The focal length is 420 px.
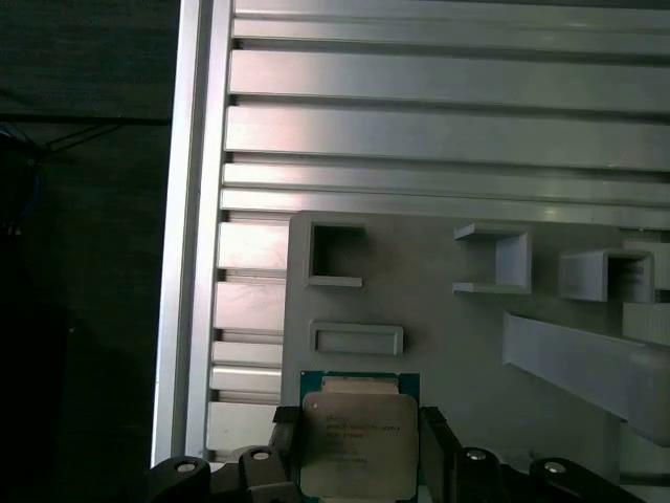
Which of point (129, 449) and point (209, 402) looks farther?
point (129, 449)

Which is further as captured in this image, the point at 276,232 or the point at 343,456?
the point at 276,232

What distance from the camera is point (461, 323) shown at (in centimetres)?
26.7

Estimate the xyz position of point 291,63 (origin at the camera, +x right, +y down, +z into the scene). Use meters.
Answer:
(-0.028, -0.132, 0.283)

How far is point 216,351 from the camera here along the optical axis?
0.907 feet

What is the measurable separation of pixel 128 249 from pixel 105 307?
0.550 ft

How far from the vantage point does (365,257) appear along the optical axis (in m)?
0.27

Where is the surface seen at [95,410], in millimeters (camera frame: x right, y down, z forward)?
(-636, 414, 1104)

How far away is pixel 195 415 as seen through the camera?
274mm

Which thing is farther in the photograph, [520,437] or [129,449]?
[129,449]

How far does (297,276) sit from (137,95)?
114.5 cm

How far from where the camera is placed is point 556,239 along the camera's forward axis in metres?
0.27

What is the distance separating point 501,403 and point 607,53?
0.24 meters

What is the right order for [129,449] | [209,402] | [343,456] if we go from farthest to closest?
[129,449] > [209,402] > [343,456]

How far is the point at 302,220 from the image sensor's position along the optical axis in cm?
27.6

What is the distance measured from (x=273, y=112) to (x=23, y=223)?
1.19 metres

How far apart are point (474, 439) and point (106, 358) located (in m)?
1.11

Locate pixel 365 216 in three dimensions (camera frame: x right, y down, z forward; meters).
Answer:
(0.022, -0.026, 0.272)

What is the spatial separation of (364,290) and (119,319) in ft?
3.44

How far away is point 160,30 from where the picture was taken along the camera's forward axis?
1.18m

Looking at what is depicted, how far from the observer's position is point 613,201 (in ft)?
0.90

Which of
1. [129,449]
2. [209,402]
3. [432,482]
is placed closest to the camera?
[432,482]

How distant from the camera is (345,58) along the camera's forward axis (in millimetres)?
283
